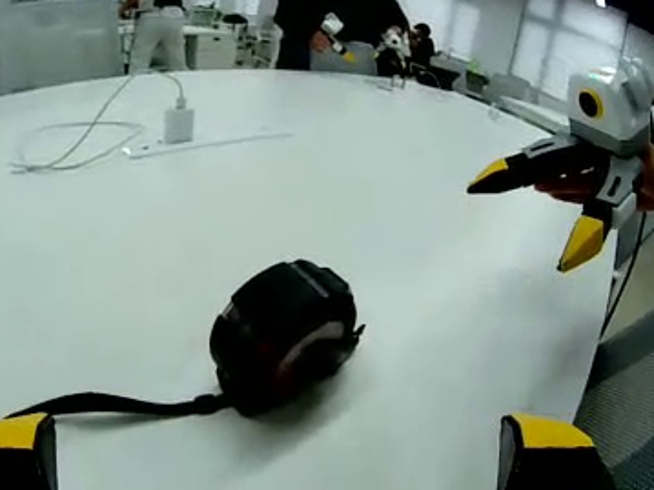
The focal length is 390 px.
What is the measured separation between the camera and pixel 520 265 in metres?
0.444

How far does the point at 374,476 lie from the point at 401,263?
9.14 inches

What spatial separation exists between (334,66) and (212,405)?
154.2cm

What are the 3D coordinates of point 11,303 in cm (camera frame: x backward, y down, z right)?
(-22.8, 4.7, -24.8)

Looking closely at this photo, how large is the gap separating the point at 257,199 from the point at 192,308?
0.193 metres

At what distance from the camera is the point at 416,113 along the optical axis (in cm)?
106.4

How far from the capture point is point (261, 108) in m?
0.782

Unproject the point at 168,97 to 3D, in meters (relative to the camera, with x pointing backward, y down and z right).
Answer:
(-0.756, -0.328, -0.343)

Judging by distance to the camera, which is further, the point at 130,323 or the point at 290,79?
the point at 290,79

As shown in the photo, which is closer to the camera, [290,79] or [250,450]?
[250,450]

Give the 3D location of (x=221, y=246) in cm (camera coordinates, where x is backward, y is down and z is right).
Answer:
(-35.2, 0.2, -9.9)

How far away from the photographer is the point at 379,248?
0.407 m

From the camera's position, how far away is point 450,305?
35.0 centimetres

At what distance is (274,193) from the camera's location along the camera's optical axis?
1.510 ft

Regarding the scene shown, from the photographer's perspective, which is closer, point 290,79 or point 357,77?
point 290,79

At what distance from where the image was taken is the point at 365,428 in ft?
0.739

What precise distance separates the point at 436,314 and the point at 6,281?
0.381 metres

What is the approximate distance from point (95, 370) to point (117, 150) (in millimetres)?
388

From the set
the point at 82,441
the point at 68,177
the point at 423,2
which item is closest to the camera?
the point at 82,441

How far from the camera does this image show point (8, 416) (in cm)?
15.4

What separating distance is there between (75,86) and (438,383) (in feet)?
3.354

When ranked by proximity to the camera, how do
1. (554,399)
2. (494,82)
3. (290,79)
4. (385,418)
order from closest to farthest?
(385,418) < (554,399) < (290,79) < (494,82)

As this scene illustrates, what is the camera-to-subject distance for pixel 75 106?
2.088ft
